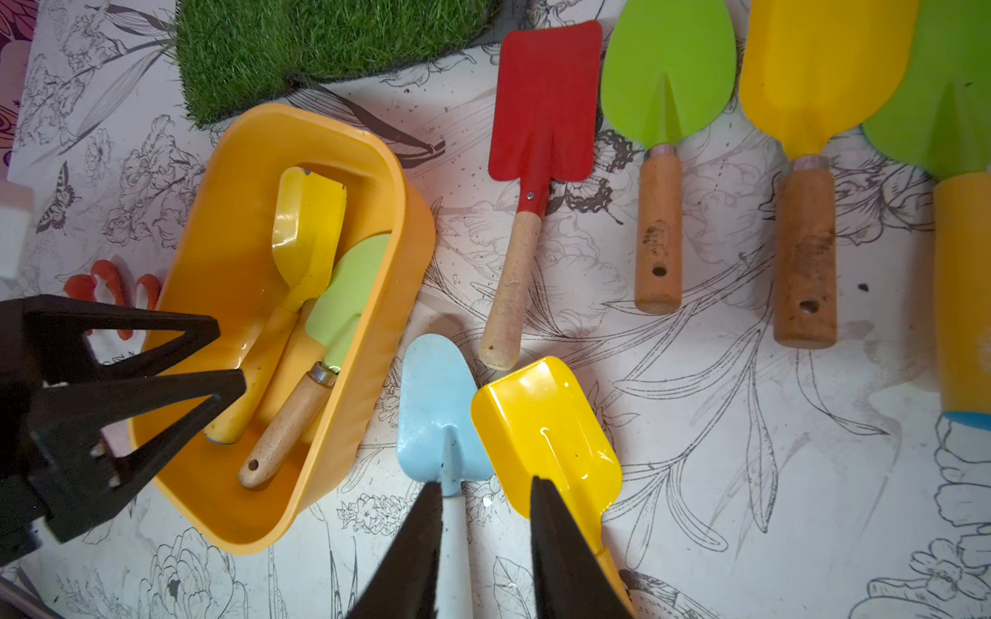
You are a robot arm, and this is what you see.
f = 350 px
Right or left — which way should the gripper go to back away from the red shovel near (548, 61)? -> left
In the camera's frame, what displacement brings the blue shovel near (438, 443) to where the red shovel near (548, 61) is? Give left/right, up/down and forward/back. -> 71mm to the right, 231mm up, 12mm back
